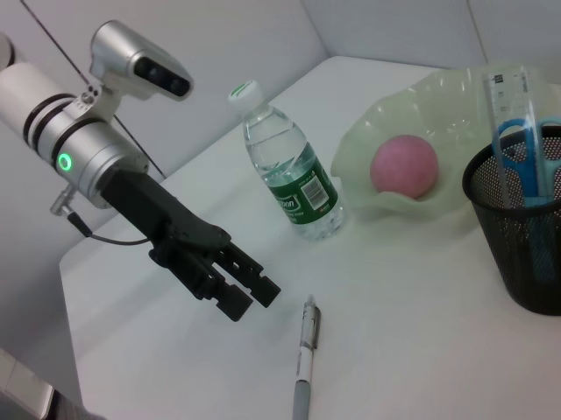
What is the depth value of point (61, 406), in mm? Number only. 1928
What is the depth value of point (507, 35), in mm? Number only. 580
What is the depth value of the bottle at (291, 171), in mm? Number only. 514
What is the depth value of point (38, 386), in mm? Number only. 1906
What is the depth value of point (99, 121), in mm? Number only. 484
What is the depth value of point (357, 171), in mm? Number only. 558
